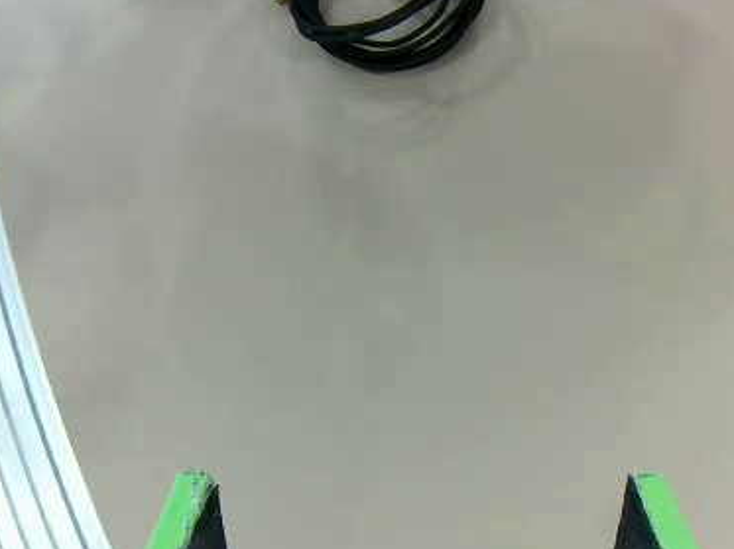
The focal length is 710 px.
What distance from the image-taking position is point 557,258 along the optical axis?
391mm

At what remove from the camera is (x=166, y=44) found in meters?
0.473

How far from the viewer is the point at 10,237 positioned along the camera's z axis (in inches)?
18.05

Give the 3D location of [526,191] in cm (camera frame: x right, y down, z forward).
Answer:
(9.1, -4.8, 40.4)

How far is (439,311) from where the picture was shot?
0.394 m

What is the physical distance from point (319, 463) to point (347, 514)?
32 mm

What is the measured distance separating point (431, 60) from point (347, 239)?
0.405 ft

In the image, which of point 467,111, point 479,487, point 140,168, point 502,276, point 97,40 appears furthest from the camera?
point 97,40

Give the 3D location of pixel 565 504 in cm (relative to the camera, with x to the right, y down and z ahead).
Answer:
(10.5, 12.2, 35.7)

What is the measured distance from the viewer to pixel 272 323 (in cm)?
40.8

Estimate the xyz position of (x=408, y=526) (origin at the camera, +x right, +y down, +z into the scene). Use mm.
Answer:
(22, 135, 368)

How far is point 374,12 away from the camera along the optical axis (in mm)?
451

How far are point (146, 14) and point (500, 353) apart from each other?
346 millimetres

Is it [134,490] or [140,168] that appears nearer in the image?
[134,490]

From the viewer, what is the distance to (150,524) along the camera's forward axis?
0.390 meters

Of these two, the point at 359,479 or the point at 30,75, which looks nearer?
the point at 359,479

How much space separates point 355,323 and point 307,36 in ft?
0.590

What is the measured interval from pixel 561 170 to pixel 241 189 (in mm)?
193

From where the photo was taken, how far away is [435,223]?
0.408 metres

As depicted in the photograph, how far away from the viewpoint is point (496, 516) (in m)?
0.362

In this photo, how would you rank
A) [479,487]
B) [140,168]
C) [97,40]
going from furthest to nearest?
[97,40] → [140,168] → [479,487]

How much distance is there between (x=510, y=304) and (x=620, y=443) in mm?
98

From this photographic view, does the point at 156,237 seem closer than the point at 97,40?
Yes
